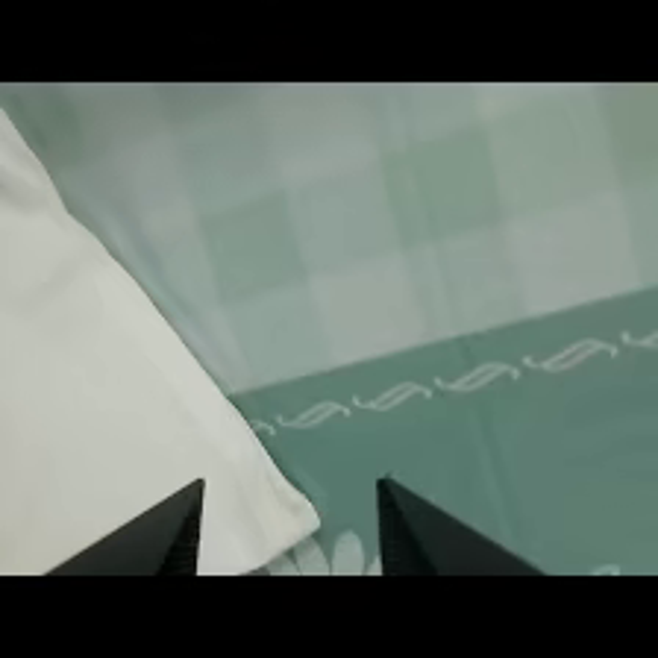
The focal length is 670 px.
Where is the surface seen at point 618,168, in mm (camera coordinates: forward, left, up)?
(253, -124, 74)

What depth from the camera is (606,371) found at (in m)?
0.27

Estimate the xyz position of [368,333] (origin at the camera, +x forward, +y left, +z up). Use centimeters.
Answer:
(29.2, -3.6, 1.4)

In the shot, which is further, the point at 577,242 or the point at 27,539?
the point at 27,539

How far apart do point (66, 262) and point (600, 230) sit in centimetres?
23.3

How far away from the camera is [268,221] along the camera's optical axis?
0.29 metres

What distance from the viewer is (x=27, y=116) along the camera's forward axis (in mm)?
306

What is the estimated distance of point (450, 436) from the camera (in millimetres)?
292

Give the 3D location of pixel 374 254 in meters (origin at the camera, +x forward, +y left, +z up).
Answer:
(0.283, -0.037, 0.047)

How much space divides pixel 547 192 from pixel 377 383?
0.10 metres

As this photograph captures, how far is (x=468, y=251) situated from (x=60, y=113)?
18.9 cm

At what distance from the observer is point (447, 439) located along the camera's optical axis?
0.29 metres

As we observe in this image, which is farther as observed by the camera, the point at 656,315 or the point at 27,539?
the point at 27,539

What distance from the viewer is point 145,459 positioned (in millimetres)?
334

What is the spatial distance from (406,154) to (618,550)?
0.19m

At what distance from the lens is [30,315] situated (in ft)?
1.09

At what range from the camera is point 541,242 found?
10.48 inches

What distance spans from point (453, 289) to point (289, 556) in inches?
5.81

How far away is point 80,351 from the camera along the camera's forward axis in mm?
329

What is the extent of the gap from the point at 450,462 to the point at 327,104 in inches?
6.29
